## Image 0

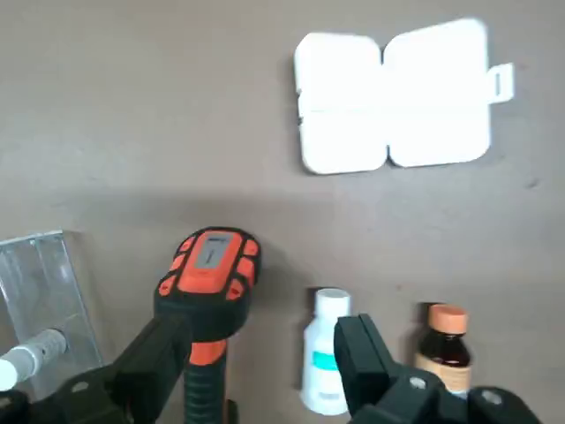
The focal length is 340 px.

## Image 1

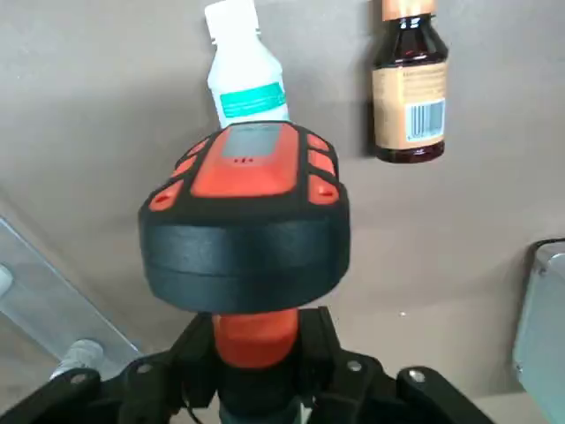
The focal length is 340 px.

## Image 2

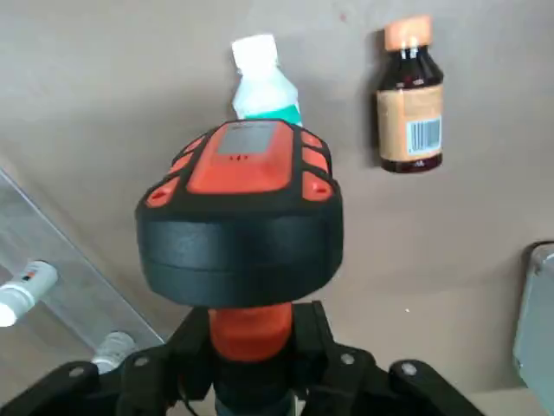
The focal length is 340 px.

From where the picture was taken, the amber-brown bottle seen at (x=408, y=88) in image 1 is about 19.7 cm away.
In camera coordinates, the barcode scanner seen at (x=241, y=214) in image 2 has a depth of 7.7 cm.
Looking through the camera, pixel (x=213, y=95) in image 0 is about 30.3 cm away.
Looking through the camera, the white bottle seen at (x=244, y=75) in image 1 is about 19.0 cm away.
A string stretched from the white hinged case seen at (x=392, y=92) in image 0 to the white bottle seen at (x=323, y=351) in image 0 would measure 22.2 cm.
